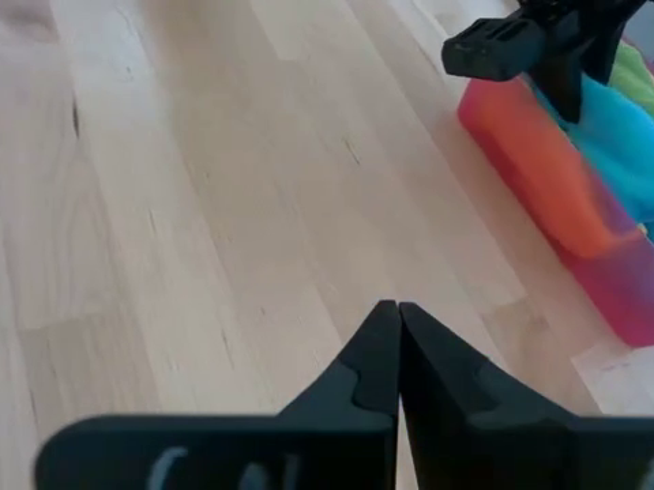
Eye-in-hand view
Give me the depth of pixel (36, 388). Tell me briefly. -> Maybe 20.0 centimetres.
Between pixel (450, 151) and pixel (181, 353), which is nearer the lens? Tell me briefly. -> Going with pixel (181, 353).
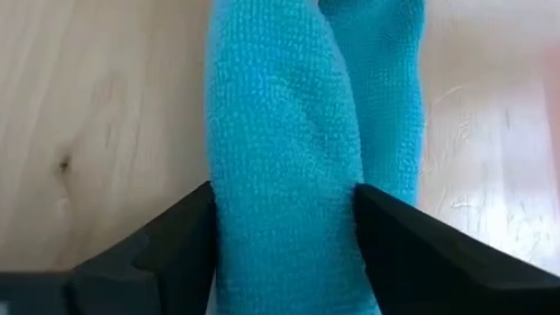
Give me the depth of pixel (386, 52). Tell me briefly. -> Maybe 13.5 centimetres.
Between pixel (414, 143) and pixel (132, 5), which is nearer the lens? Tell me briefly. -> Going with pixel (132, 5).
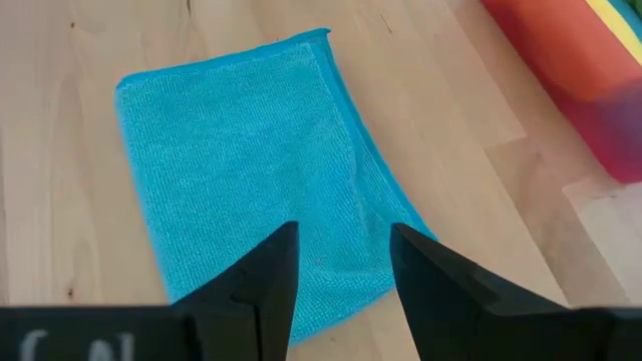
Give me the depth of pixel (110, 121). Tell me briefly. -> Maybe 22.5 centimetres.
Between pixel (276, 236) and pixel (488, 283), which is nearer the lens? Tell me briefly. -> Going with pixel (488, 283).
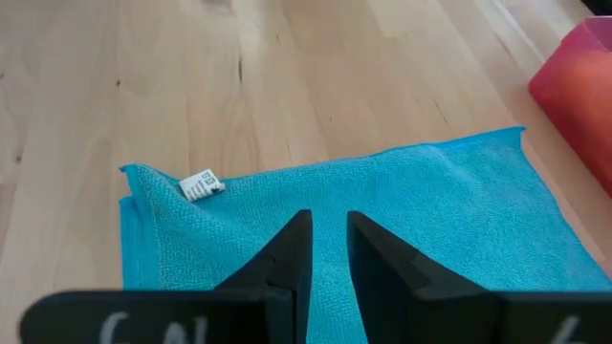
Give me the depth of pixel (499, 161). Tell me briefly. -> Maybe 24.8 centimetres.
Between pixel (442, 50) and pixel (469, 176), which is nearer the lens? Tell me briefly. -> Going with pixel (469, 176).
